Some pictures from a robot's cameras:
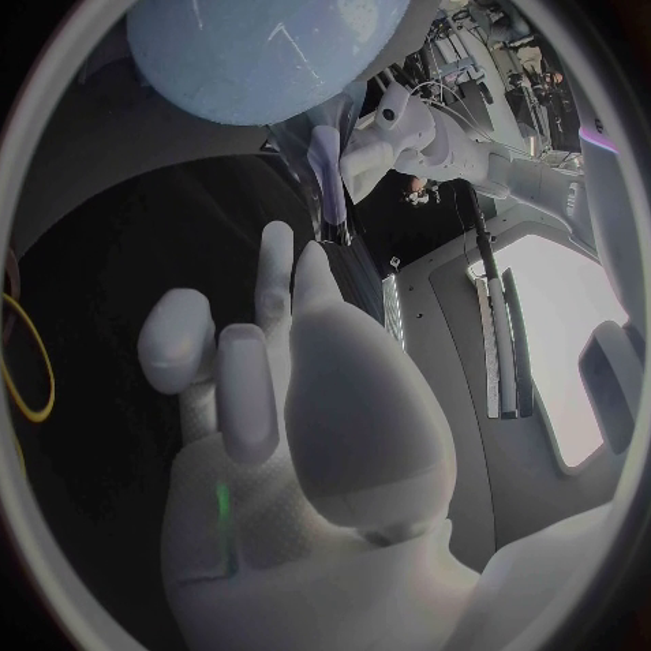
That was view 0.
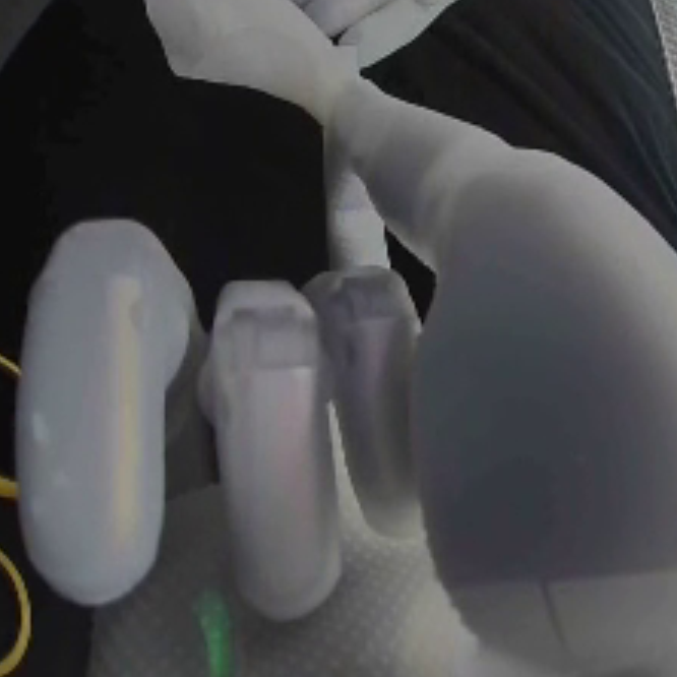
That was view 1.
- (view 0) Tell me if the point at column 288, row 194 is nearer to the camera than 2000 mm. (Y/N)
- Y
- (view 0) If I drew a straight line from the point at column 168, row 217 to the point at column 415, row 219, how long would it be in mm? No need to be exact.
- 2916 mm
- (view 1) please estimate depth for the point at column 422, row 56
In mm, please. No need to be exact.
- 786 mm
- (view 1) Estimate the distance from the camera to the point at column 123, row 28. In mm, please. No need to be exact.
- 562 mm
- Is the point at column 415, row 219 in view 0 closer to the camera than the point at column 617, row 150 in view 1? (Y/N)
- N
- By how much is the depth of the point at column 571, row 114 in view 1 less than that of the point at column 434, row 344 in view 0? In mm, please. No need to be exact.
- 727 mm
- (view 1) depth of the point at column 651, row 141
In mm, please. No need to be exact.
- 1131 mm
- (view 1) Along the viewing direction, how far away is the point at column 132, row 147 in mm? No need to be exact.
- 550 mm
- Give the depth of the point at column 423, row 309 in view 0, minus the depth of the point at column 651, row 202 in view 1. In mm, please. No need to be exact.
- 1039 mm
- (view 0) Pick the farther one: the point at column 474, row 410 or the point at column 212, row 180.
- The point at column 474, row 410
